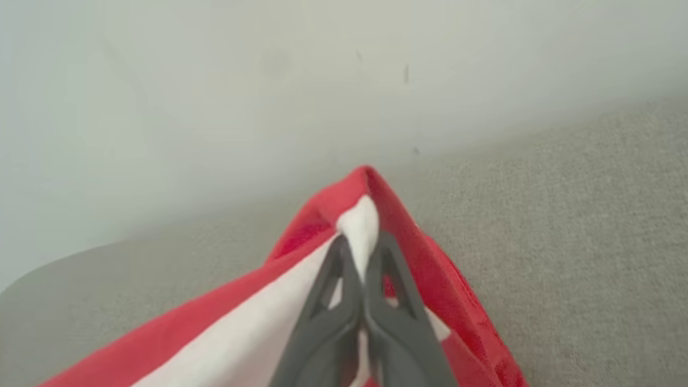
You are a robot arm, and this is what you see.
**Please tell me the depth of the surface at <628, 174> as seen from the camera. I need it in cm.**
24.0 centimetres

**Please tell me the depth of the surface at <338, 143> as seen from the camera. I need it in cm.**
52.8 centimetres

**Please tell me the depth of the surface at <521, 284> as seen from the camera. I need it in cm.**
22.3 centimetres

